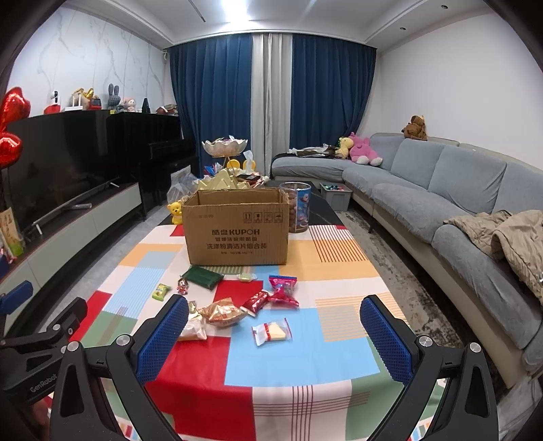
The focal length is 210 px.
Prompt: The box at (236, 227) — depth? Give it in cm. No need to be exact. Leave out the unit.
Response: 44

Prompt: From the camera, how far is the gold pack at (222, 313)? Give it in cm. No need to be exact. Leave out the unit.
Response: 31

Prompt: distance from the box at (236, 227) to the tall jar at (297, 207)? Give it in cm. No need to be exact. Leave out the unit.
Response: 24

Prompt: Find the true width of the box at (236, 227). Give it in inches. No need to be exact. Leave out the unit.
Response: 9

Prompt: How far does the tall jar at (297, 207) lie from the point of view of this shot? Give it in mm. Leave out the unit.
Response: 618

